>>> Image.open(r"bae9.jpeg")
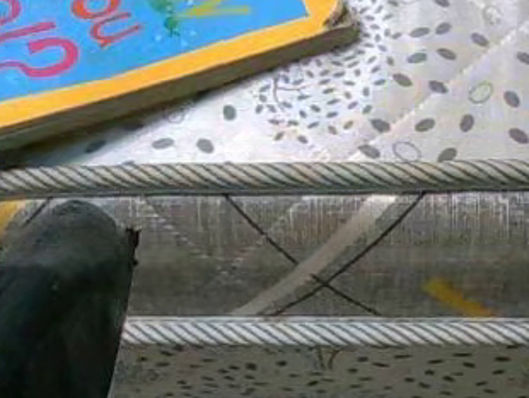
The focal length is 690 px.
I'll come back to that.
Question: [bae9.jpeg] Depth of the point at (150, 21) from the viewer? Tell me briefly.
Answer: Roughly 30.0 centimetres.

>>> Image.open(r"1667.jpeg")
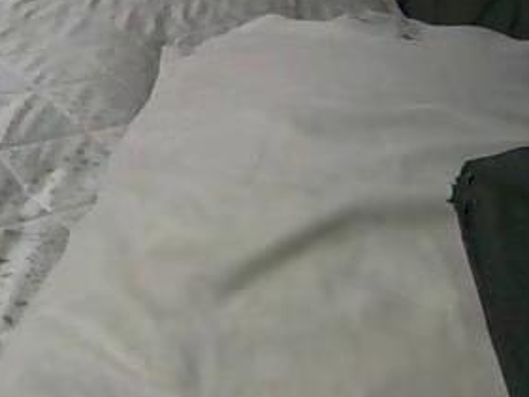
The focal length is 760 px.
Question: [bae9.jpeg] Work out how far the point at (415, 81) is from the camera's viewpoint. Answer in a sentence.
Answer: It's roughly 27.4 centimetres from the lens.

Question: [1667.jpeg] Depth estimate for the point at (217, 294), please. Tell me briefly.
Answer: Roughly 28.7 centimetres from the viewpoint.

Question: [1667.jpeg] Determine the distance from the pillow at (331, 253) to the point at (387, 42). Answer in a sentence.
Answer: It comes to 26.3 centimetres.

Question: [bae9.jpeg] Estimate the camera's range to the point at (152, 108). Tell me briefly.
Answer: 28.6 centimetres or so.

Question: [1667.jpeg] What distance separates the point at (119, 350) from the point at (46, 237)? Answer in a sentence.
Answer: I get 31.1 centimetres.

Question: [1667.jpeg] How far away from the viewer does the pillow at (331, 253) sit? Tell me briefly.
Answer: Depth: 29.8 centimetres.

